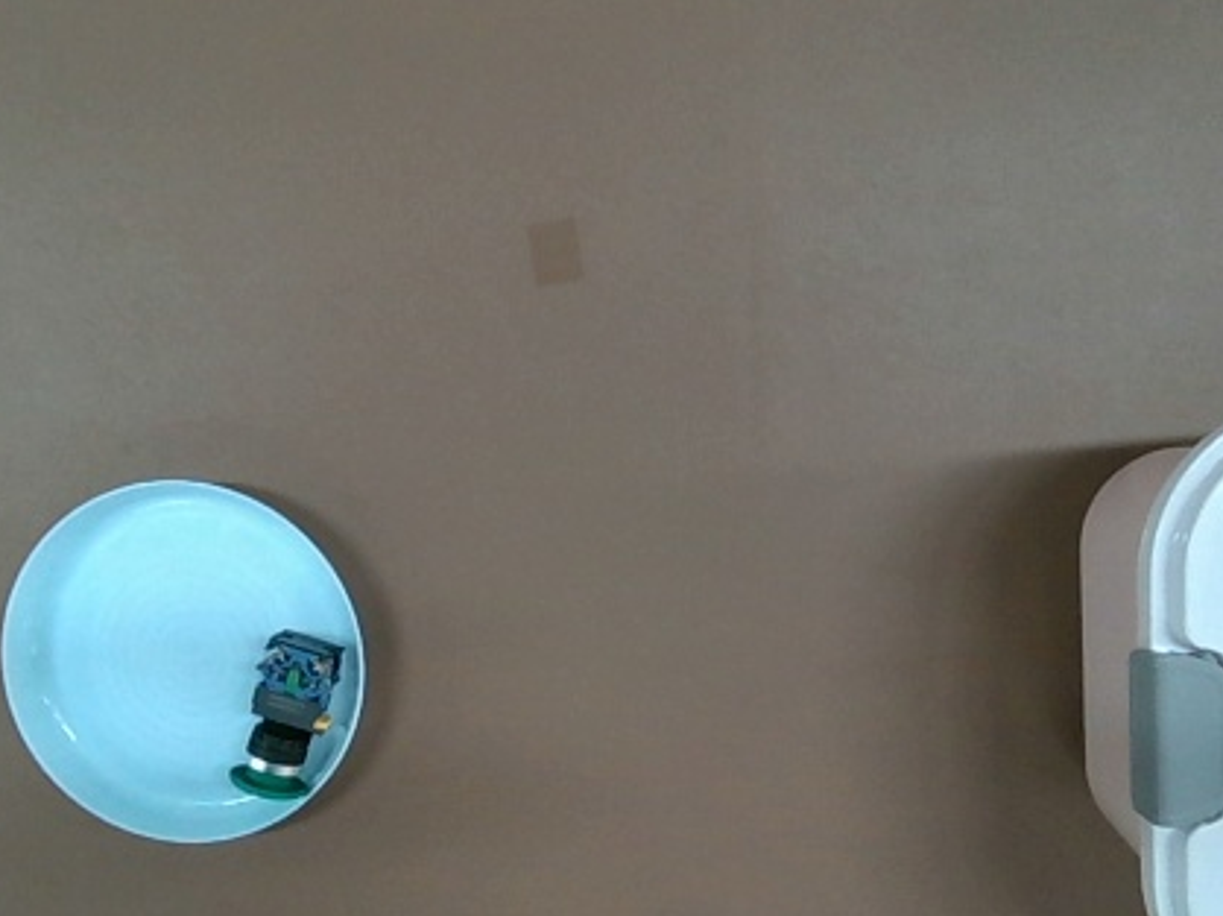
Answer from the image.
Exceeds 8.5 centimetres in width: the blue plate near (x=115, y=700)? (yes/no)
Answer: yes
